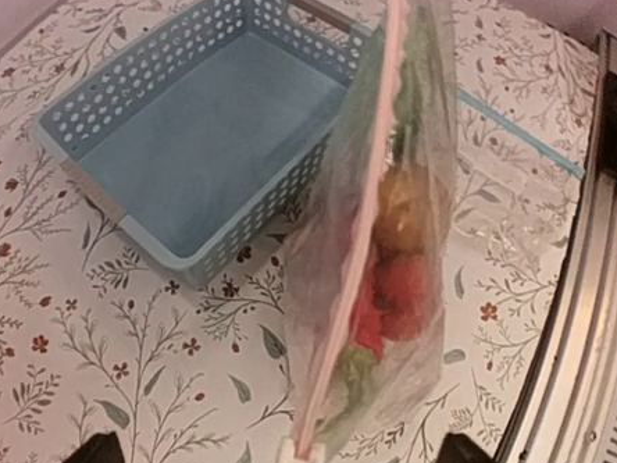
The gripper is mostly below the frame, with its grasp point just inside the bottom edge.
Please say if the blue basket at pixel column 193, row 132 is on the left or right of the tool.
I'd say left.
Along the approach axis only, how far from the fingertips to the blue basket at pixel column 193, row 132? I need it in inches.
The blue basket at pixel column 193, row 132 is 15.7 in ahead.
